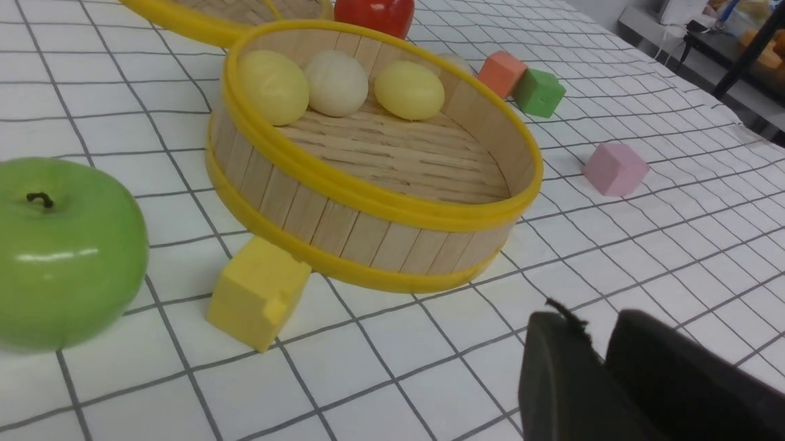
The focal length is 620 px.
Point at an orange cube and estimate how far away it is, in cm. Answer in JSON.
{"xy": [503, 69], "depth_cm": 61.6}
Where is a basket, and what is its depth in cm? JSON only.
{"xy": [391, 197], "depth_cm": 31.7}
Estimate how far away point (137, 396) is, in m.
0.26
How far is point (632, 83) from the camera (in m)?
0.82
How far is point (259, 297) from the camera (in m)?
0.28
